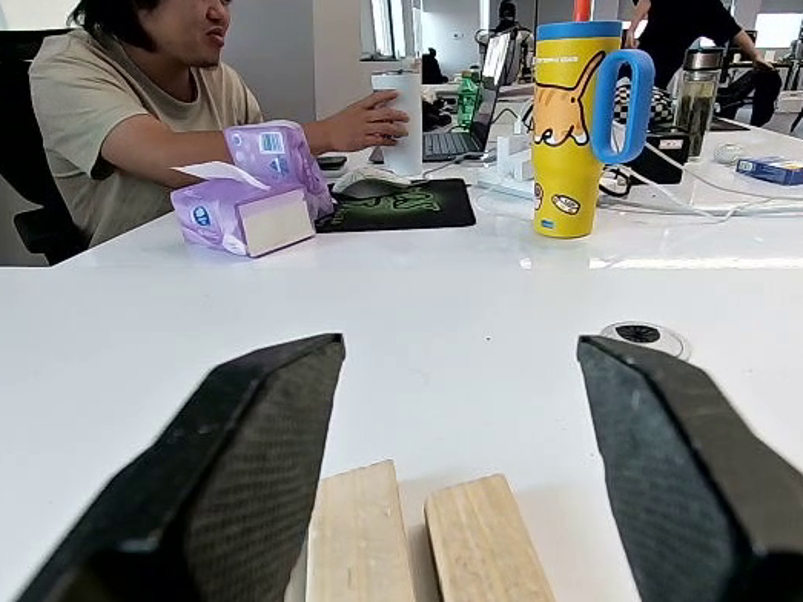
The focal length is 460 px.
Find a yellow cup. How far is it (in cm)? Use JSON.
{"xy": [579, 60], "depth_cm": 44.4}
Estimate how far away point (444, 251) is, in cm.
50.0
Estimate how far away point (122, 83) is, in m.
0.76
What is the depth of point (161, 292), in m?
0.42
